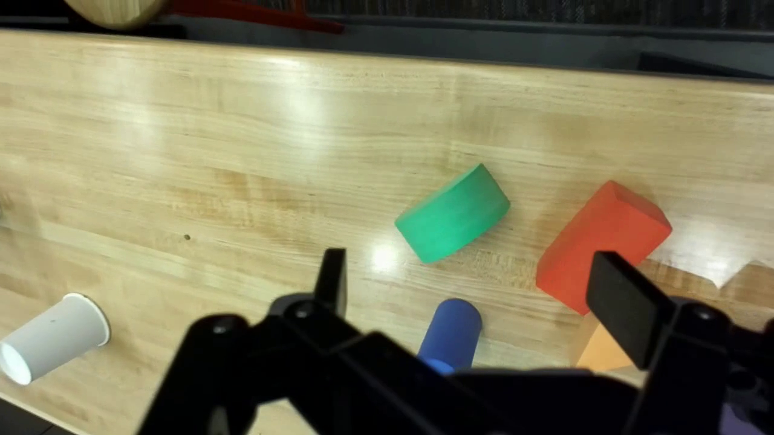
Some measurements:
Input: Camera distance of the orange wedge seen at (604, 350)? [mm] Reply in plain English.
Output: The orange wedge seen at (604, 350) sits 285 millimetres from the camera.
Input: Along whichever side is longest, how long is the green half-round block seen at (453, 215)? [mm] Reply in plain English.
Output: The longest side of the green half-round block seen at (453, 215) is approximately 75 millimetres.
Input: So how far is the orange wedge seen at (604, 350) from the blue cylinder seen at (453, 333)? [mm] Reply in plain English.
Output: Between the orange wedge seen at (604, 350) and the blue cylinder seen at (453, 333), the distance is 98 millimetres.
